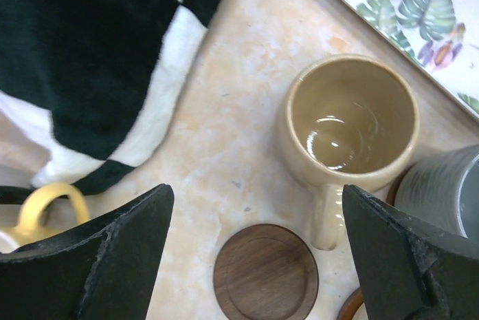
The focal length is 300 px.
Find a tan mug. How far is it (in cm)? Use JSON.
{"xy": [347, 124], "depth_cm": 25.9}
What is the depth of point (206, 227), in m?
0.271
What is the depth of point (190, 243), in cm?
26.9
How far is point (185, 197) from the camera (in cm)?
28.0
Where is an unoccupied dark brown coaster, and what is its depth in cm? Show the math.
Location: (266, 271)
Edge pixels: (214, 272), (317, 272)
Size in pixels = 317 - 214 = 103 px
Physical size ~ 8.8 cm
Distance from the camera = focal length * physical size / size in pixels = 300 * 8.8 / 103 = 25.6 cm
